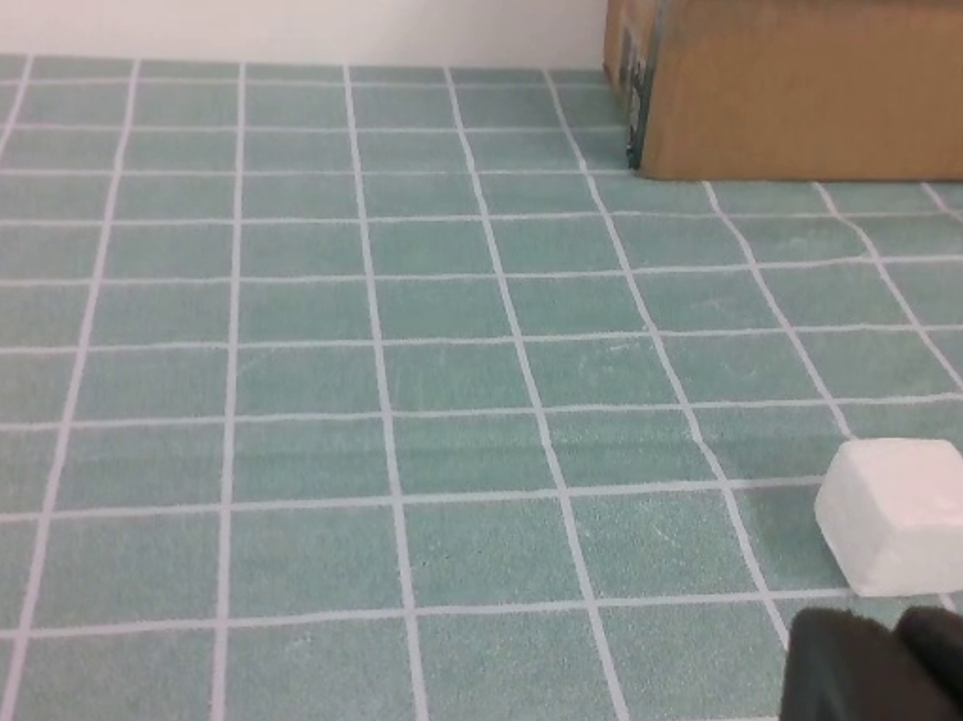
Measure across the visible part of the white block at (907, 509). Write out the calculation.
Real span: about 4.3 cm
Edges: (907, 438), (907, 595)
Apparent span = 595 - 438 = 157 px
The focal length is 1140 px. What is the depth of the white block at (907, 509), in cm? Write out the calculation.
Distance = focal length * real span / apparent span = 1140 * 4.3 / 157 = 31.2 cm
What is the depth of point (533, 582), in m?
0.304
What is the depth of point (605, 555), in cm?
31.3
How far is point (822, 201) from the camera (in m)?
0.457
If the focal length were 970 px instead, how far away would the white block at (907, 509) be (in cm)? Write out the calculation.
Distance = focal length * real span / apparent span = 970 * 4.3 / 157 = 26.6 cm
